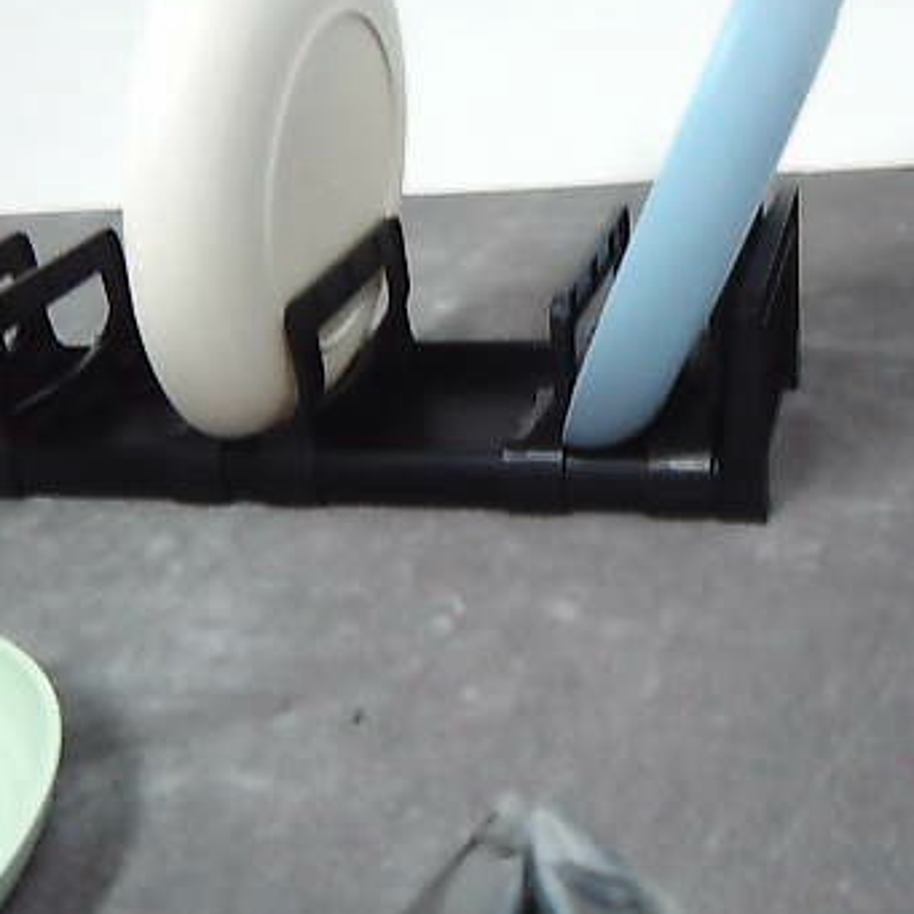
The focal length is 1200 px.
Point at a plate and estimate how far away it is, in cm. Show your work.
Pixel: (708, 194)
Edge pixels: (658, 183), (751, 223)
Size in the image = √((751 - 658)² + (223 - 183)²) = 101 px
Physical size ≈ 2.8 cm
Depth = focal length × physical size / size in the image = 1200 × 2.8 / 101 = 33.3 cm
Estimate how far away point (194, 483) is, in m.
0.464
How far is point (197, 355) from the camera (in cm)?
40.3
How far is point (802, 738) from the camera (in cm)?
31.7
